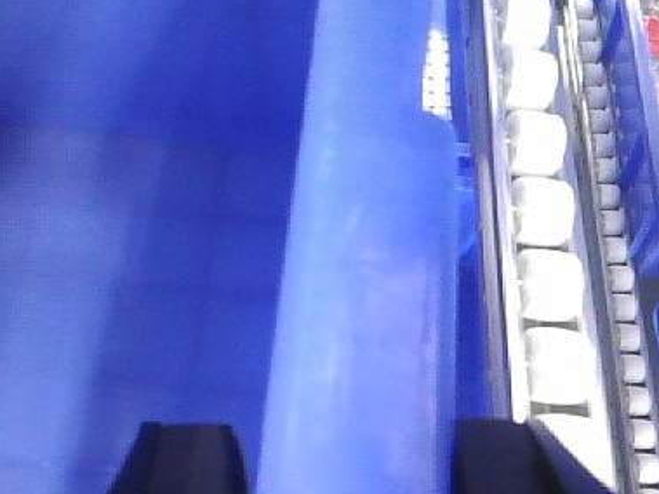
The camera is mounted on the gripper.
Input: What is the distance between the camera and the spot at pixel (167, 133)?
Output: ~0.299 m
Input: What is the distance between the camera and the spot at pixel (538, 91)?
Output: ~0.404 m
Input: What is the distance between the camera and the spot at pixel (513, 282)?
Output: ~0.360 m
Input: What is the distance between the camera and the spot at pixel (494, 280)?
Output: ~0.380 m
